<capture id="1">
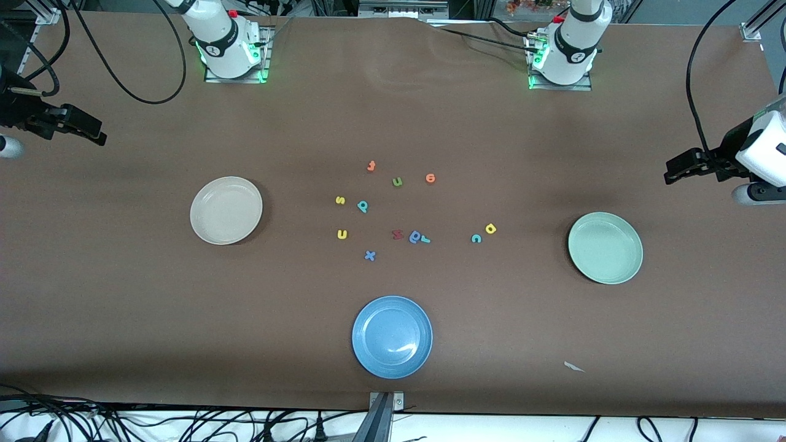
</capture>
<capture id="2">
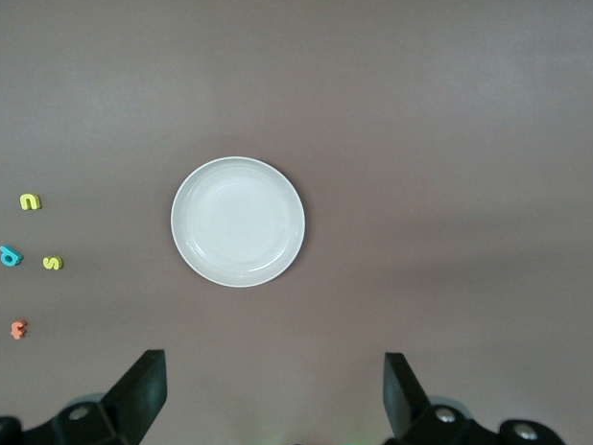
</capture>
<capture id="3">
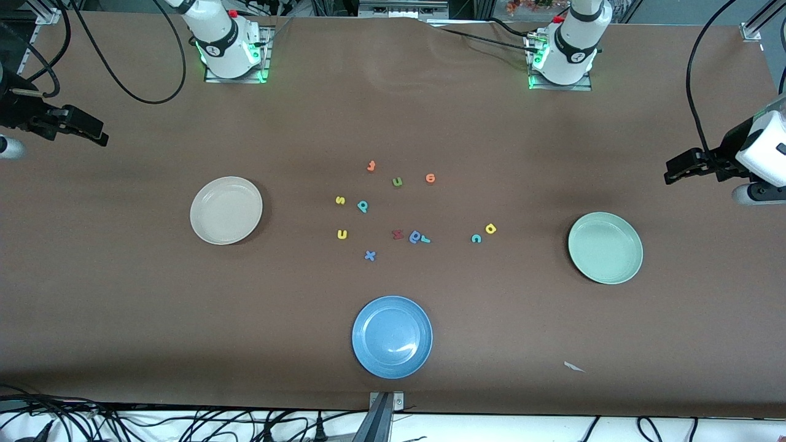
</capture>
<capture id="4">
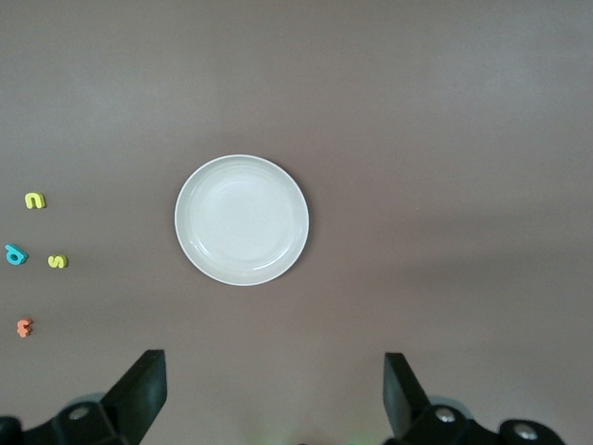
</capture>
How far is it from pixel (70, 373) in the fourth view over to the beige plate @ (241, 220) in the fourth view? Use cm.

about 40.9 cm

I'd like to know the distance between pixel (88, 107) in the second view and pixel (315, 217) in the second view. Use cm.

about 37.0 cm

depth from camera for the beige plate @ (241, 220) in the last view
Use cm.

about 56.9 cm

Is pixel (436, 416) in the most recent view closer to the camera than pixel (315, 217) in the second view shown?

yep

